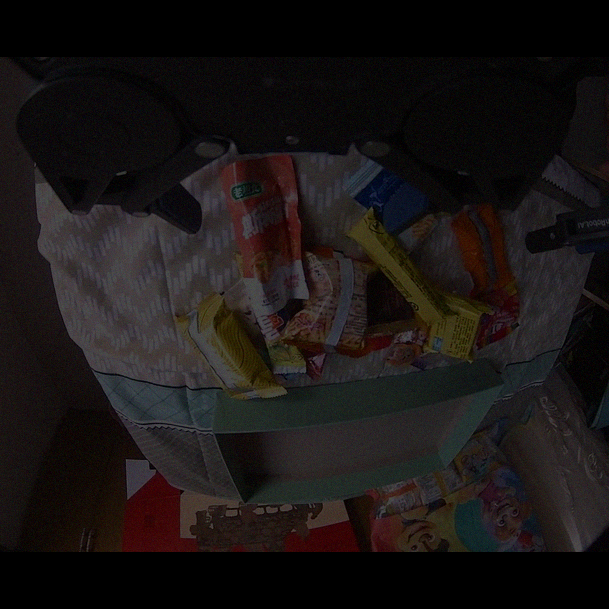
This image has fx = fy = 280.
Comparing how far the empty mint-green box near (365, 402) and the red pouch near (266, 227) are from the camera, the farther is the empty mint-green box.
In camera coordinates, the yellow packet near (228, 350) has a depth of 9.4 inches.
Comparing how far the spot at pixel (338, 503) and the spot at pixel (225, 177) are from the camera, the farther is the spot at pixel (338, 503).
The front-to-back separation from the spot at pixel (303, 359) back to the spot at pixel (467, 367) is 3.6 inches.
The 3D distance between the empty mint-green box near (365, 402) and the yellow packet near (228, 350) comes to 6.6 inches.
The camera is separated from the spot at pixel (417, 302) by 9.5 inches.
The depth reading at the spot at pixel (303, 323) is 8.8 inches.
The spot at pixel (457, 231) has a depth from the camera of 9.6 inches.
